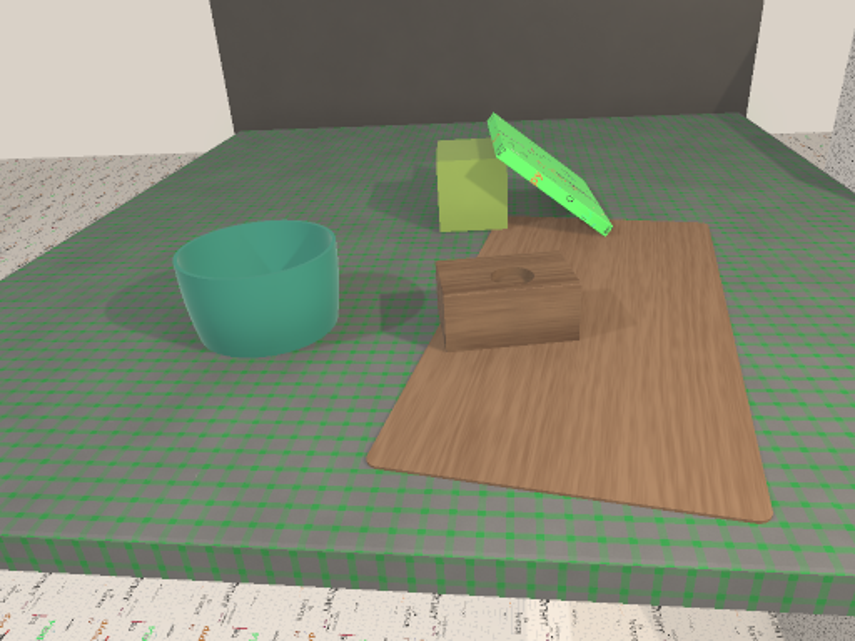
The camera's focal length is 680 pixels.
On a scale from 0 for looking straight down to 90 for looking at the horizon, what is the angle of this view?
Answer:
approx. 62 deg
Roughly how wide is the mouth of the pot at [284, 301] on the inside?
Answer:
approx. 0.110 m
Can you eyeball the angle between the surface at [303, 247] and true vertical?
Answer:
approx. 3 deg
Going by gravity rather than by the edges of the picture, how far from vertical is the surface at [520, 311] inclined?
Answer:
approx. 0 deg
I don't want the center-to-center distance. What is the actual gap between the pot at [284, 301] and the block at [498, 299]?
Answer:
approx. 0.072 m
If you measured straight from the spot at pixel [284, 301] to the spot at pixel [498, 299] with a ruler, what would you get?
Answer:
approx. 0.143 m
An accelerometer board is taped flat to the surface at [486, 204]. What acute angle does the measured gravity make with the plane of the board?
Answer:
approx. 0 deg
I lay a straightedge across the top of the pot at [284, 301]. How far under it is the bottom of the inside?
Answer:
approx. 0.061 m
